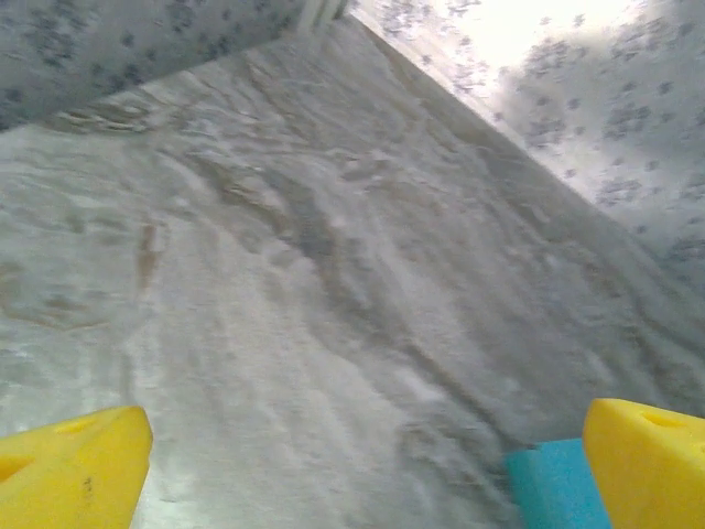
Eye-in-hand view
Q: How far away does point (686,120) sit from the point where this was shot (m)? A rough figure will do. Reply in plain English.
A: About 0.46 metres.
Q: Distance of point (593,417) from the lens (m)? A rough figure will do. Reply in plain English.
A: I'd estimate 0.09 metres.
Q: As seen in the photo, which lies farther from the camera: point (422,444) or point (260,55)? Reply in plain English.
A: Point (260,55).
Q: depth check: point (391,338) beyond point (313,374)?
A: Yes.
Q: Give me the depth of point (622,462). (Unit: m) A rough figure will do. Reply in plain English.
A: It's 0.08 metres away.
